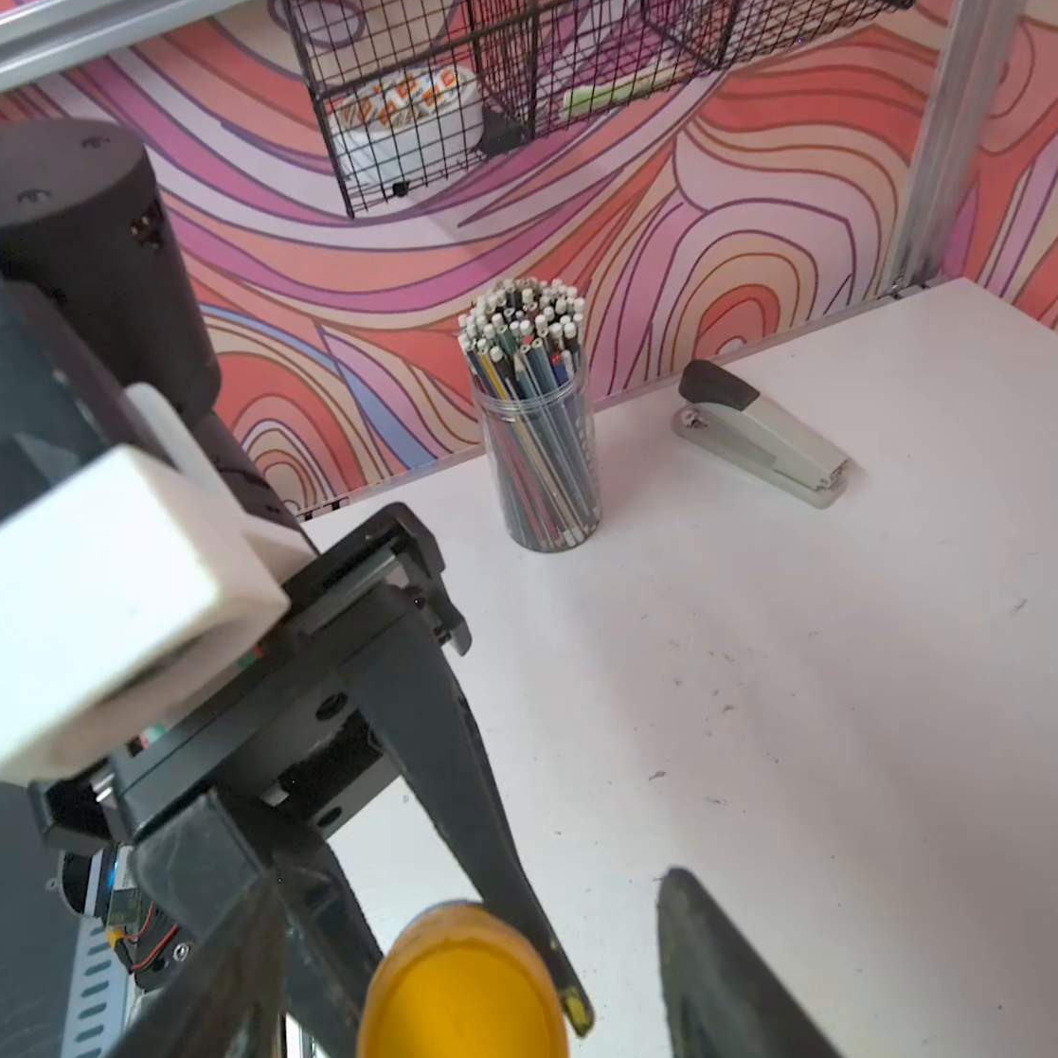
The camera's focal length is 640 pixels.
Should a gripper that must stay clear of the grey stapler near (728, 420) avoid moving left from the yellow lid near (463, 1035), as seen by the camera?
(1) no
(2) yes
(1) no
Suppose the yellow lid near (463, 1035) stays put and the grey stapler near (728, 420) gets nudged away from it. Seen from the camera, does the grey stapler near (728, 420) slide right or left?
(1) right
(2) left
(1) right
